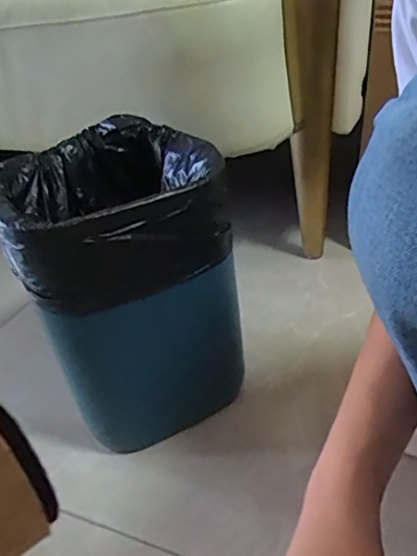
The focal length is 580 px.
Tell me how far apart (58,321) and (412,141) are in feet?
1.268

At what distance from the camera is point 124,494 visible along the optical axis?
0.592 meters

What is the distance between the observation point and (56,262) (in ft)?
1.579

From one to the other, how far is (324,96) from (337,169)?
11.0 centimetres

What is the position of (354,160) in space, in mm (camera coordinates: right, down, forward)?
(203, -162, 773)

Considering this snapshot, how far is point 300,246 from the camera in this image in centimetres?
88.7

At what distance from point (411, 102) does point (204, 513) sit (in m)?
0.470

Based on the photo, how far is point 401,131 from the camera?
0.216 metres

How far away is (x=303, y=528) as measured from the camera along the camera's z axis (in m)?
0.294

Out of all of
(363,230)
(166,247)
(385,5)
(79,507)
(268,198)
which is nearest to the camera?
(363,230)

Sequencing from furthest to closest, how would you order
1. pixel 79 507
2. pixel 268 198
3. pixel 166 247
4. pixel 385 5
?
pixel 268 198 → pixel 385 5 → pixel 79 507 → pixel 166 247

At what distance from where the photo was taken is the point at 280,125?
2.333 ft

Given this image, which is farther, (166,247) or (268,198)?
(268,198)

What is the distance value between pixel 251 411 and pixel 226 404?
1.13 inches

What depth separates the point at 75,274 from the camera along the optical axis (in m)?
0.488

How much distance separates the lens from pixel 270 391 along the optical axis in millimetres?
663

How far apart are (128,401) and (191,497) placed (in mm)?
115

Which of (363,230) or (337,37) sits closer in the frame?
(363,230)

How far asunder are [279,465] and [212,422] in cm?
8.6

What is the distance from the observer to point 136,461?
2.023 feet

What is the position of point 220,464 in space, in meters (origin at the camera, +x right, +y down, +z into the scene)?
(0.014, 0.189, 0.611)

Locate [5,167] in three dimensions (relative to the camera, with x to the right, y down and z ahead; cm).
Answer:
(-20.2, -11.2, 58.8)

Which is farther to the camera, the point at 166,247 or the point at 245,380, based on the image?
the point at 245,380
